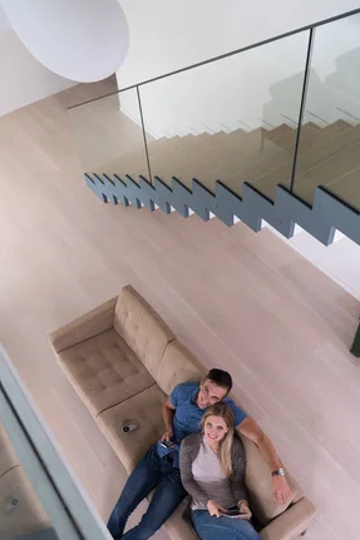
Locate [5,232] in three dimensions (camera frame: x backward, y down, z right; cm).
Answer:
(-607, -43, -200)

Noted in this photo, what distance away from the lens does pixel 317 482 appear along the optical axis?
12.2 ft

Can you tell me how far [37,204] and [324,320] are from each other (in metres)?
3.63

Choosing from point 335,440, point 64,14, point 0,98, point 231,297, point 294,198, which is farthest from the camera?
point 0,98

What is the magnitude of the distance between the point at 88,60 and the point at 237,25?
9.10ft

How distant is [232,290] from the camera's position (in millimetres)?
5097

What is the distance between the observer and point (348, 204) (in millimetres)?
2926

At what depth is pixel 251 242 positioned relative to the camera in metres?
5.51

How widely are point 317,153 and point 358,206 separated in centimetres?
58

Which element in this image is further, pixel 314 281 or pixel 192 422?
pixel 314 281

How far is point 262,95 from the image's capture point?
4018 millimetres

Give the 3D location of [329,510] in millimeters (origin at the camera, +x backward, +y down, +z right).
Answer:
(-3580, 1675, 1040)

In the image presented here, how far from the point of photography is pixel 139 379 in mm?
4044

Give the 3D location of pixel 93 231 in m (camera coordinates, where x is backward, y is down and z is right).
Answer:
(-5.91, -0.43, -0.96)

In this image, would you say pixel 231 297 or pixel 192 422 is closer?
pixel 192 422

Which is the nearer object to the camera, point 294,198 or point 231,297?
point 294,198

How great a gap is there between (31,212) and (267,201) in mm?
3626

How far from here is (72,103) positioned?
799 centimetres

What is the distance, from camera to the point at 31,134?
7.46 m

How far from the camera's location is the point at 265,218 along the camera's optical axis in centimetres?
357

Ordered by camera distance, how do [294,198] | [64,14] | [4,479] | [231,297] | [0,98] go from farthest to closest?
[0,98], [231,297], [294,198], [64,14], [4,479]

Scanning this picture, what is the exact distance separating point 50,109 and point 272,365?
17.6 ft

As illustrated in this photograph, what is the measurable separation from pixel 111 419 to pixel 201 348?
1173 millimetres
